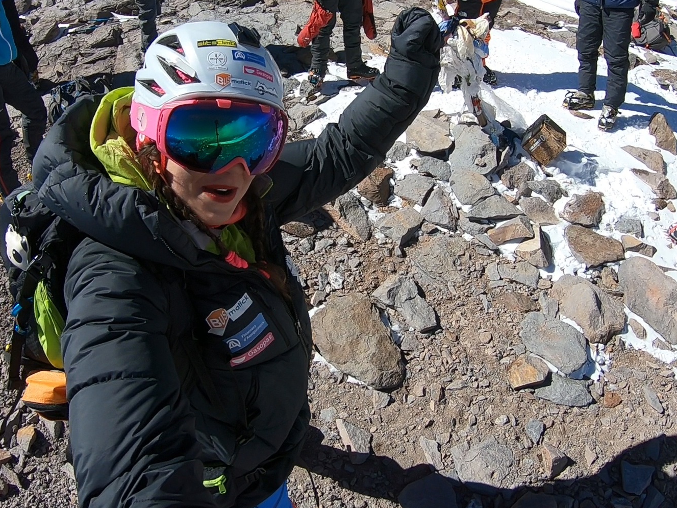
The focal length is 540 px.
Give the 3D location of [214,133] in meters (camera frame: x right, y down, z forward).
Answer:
(-0.44, -0.42, 1.85)

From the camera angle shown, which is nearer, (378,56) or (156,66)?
(156,66)

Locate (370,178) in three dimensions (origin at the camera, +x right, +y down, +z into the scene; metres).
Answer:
(0.35, -0.85, 6.01)

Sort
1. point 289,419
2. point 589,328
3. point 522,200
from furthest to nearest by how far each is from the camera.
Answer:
1. point 522,200
2. point 589,328
3. point 289,419

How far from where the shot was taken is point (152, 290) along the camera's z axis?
172 cm

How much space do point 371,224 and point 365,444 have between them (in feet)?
7.70

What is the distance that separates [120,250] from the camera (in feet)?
5.59

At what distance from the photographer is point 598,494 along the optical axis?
425 centimetres

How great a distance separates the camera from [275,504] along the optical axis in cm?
287

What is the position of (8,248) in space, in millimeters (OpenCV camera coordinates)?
(-1251, -22, 1997)

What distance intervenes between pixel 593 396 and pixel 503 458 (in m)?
1.07

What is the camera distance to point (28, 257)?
191cm

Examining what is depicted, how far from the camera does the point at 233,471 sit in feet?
7.57

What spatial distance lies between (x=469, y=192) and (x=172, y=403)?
4.97 meters

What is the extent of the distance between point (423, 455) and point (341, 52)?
20.7 feet

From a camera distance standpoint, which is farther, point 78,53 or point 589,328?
point 78,53

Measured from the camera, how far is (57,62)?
29.3ft

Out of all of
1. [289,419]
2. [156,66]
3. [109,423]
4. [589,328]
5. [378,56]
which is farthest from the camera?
[378,56]

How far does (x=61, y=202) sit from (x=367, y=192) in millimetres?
4472

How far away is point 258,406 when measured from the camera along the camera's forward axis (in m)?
2.27

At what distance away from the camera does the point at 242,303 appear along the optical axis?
6.86 feet

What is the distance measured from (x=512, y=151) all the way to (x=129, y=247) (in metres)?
5.73
